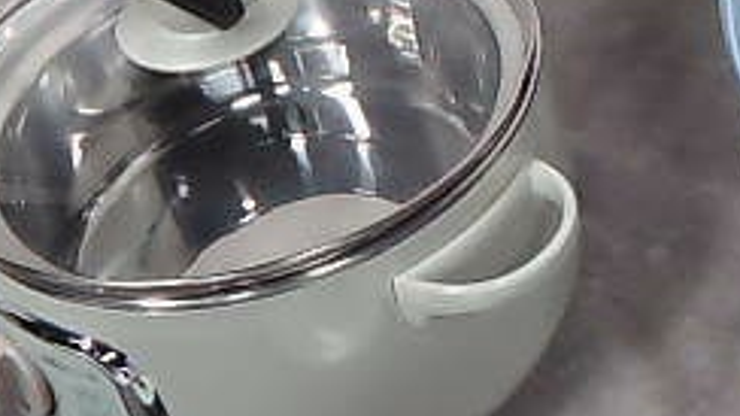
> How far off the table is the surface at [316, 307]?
12.1 centimetres
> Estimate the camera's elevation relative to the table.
45.2 centimetres
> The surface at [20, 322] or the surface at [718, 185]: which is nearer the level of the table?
The surface at [718, 185]
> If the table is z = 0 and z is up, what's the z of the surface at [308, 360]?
10.0 centimetres
